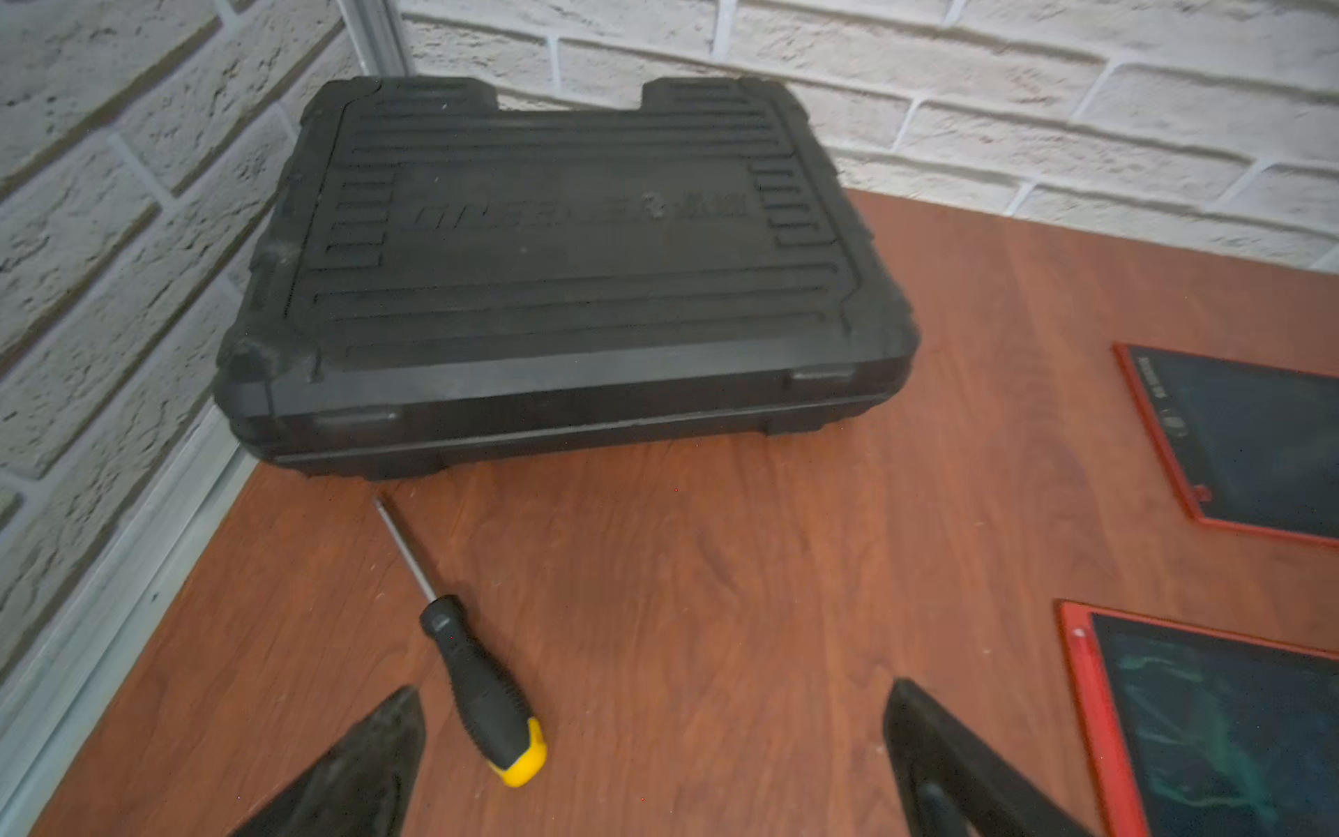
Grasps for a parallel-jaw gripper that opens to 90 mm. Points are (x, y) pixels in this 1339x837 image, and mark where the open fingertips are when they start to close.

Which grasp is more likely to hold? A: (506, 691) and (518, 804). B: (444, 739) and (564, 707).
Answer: B

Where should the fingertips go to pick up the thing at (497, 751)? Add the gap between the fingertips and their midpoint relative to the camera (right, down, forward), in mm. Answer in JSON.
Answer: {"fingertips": [[440, 723], [527, 651]], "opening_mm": 47, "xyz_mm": [-85, 116, 229]}

